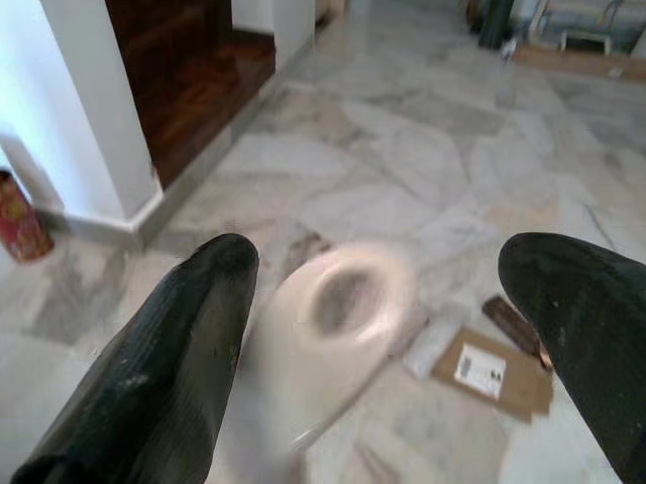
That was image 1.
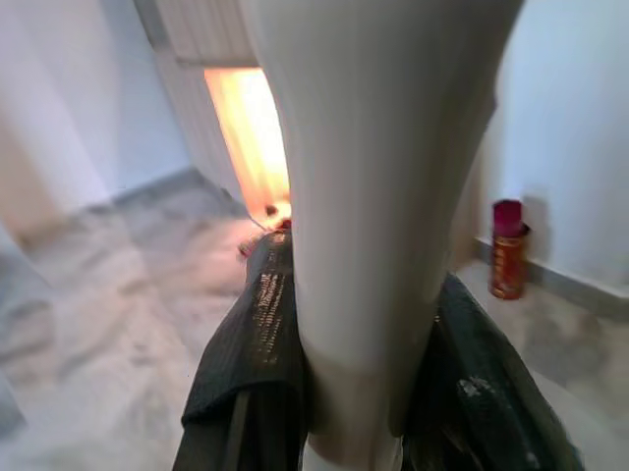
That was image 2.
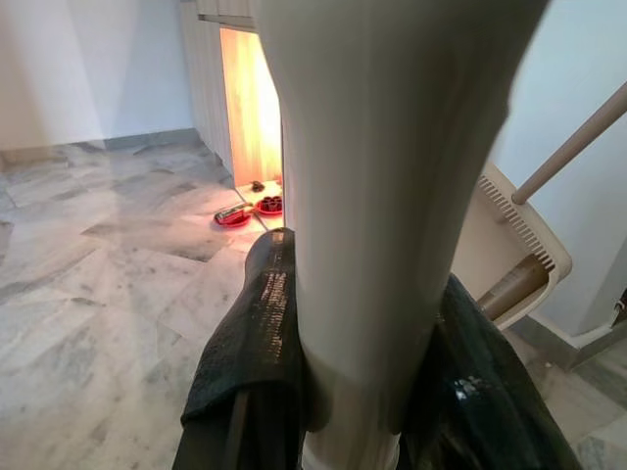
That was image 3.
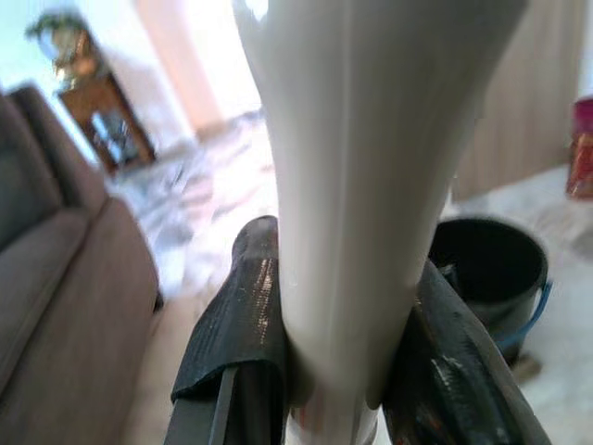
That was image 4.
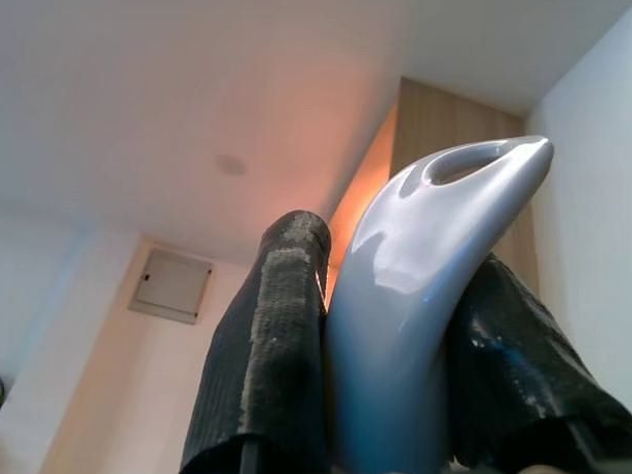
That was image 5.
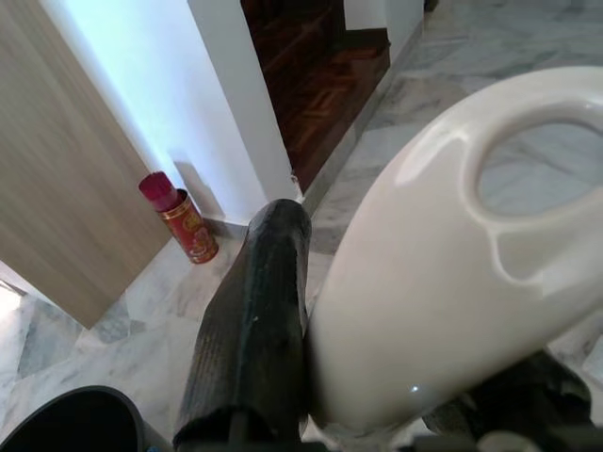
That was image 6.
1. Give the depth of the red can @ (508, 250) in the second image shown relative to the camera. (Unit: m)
Approx. 1.100 meters
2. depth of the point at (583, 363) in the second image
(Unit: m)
Approx. 0.980 meters
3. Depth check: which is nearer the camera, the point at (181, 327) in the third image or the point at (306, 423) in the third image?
The point at (306, 423) in the third image
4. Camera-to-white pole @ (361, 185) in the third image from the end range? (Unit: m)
Approx. 0.058 meters
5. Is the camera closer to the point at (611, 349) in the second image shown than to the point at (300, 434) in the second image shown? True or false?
False
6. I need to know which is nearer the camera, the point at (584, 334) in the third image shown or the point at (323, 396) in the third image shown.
The point at (323, 396) in the third image shown
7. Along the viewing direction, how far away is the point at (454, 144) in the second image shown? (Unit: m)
Approx. 0.058 meters
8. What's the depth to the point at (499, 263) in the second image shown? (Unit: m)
Approx. 1.141 meters
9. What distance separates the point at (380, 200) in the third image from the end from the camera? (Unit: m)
Approx. 0.058 meters
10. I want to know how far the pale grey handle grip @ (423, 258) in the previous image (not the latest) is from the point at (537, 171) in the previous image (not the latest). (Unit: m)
Approx. 0.024 meters
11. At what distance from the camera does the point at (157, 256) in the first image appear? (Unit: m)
Approx. 1.093 meters
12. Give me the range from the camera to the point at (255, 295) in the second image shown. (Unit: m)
Approx. 0.066 meters
